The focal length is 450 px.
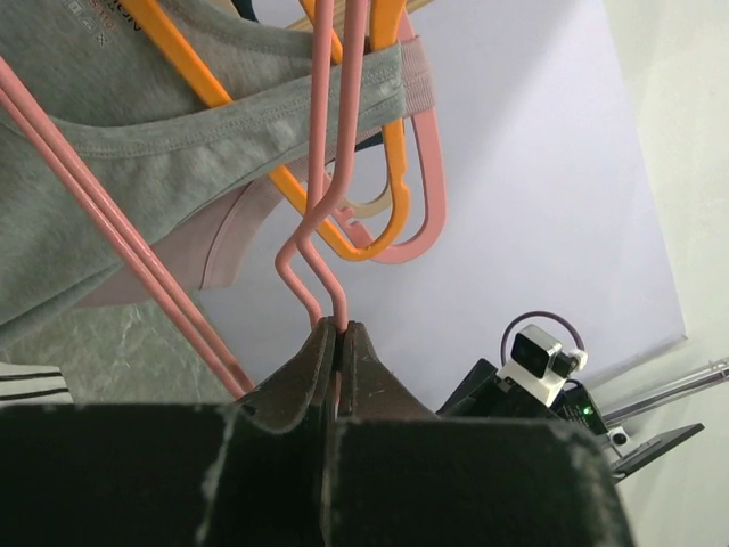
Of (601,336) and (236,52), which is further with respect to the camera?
(601,336)

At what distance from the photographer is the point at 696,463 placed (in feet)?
3.449

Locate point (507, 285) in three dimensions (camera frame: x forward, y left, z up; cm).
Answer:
(89.0, -28.9, -1.8)

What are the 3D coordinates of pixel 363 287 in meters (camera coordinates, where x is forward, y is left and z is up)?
(0.877, -0.002, -0.022)

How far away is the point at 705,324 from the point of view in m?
0.941

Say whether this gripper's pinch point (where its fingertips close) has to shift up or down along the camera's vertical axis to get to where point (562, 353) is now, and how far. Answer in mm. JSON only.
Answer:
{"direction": "down", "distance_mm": 59}

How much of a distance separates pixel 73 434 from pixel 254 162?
0.222 metres

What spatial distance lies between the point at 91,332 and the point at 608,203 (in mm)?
896

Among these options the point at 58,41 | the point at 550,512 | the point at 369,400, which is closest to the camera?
the point at 550,512

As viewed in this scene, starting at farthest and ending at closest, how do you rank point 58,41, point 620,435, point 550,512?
point 620,435
point 58,41
point 550,512

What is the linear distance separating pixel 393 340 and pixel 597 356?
442mm

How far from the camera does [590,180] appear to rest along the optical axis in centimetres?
84.0

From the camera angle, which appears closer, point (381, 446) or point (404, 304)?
point (381, 446)

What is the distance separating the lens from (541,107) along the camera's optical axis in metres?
0.798

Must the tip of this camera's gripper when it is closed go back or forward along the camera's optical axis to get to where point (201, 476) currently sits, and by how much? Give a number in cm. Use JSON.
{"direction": "back", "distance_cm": 11.8}

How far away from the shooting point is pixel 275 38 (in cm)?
21.1

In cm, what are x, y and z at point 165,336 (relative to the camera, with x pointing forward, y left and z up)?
(70.4, 31.3, -9.6)

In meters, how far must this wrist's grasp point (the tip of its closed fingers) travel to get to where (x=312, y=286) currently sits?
0.726

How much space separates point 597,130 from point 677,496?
915 millimetres

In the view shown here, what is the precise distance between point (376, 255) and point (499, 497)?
32.8 centimetres

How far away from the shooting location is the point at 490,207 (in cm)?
84.5

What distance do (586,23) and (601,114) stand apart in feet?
0.515

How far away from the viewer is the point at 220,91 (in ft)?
0.714

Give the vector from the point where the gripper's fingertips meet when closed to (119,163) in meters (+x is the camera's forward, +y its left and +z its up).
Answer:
(0.073, 0.117, 0.074)

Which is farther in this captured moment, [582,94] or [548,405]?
[582,94]

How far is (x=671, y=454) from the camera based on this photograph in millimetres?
1042

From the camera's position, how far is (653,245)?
88.3 centimetres
